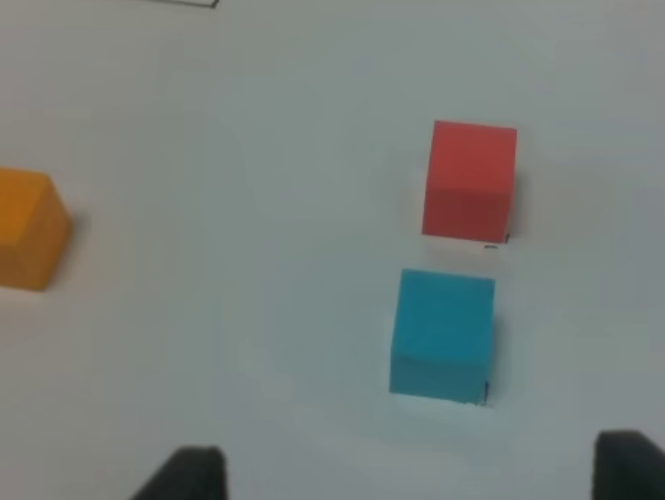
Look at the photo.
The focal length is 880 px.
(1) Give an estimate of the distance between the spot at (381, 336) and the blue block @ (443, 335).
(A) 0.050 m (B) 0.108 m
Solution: (A) 0.050 m
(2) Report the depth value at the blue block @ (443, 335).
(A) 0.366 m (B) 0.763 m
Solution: (A) 0.366 m
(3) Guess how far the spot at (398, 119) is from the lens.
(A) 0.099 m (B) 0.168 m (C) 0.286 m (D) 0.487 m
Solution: (D) 0.487 m
